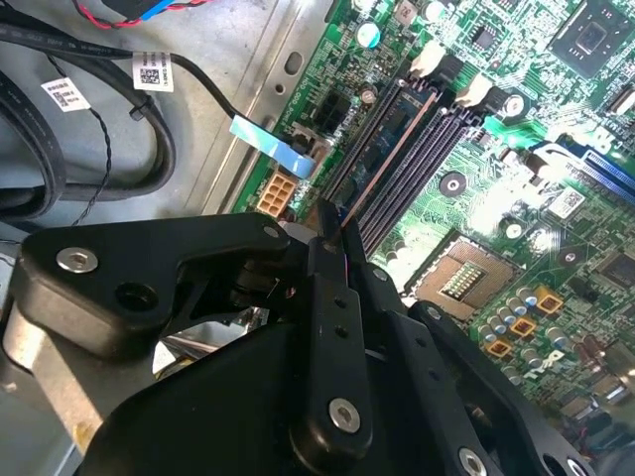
Depth reading at the point at (357, 54) (centimetres)? Round it. Answer: 15
How far does the ram at (388, 145) lie from the point of view of this shot (centimetres)? Round it. Answer: 16
Give me the depth of the point at (446, 241). [centimetres] Round it. Answer: 19
Depth estimate for the point at (147, 205), please. [centimetres] Round it. Answer: 20
Quick one: depth of the point at (479, 51) (centimetres)? Round it. Answer: 15
For this image, is the point at (433, 252) less than 40cm away from the camera? True or false? Answer: true
What distance is the point at (91, 238) from the camera at (centimetres)? Round it. Answer: 8
Estimate the true distance between the point at (91, 238) and the ram at (388, 145). [centimetres] Round it. Answer: 12
